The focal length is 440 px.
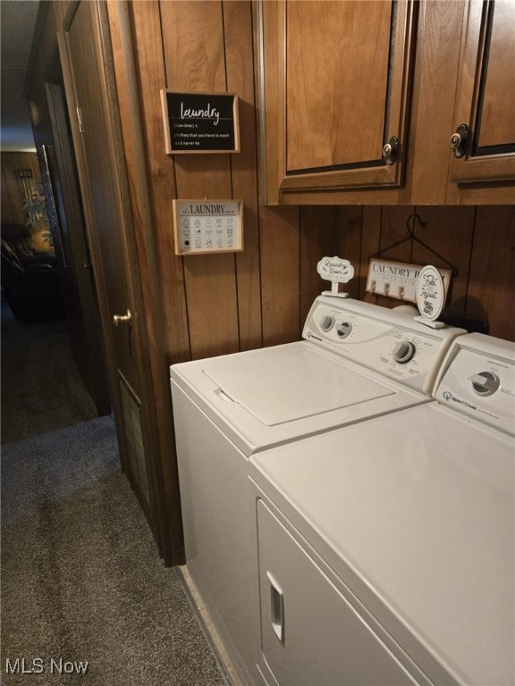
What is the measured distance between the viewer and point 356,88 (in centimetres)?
103

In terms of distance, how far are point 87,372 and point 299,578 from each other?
2800mm

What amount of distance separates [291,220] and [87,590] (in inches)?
62.9

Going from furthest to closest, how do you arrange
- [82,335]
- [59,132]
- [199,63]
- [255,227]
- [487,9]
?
[82,335], [59,132], [255,227], [199,63], [487,9]

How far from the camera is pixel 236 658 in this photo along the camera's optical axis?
1.33m

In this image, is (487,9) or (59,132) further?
(59,132)

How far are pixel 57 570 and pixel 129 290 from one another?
46.5 inches

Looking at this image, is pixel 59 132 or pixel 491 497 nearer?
pixel 491 497

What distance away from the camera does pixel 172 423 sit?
1604 mm

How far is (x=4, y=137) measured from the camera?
646 cm

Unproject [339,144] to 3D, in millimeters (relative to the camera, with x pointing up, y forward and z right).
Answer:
(505, 1115, 208)

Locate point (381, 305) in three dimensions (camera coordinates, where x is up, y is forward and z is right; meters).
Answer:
(0.13, 1.58, 0.45)

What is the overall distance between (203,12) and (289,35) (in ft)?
0.95

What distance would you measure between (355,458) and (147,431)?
95 cm

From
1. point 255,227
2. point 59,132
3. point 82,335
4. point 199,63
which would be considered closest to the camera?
point 199,63

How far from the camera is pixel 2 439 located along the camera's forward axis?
277 cm

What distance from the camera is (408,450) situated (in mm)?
918

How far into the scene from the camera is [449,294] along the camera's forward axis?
52.2 inches

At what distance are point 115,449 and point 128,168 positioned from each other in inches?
69.7

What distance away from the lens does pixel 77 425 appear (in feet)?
9.50

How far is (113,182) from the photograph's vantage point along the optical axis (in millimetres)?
1448

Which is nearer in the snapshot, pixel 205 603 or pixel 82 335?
pixel 205 603

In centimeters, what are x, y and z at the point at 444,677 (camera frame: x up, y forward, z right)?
(-38, 50, 21)
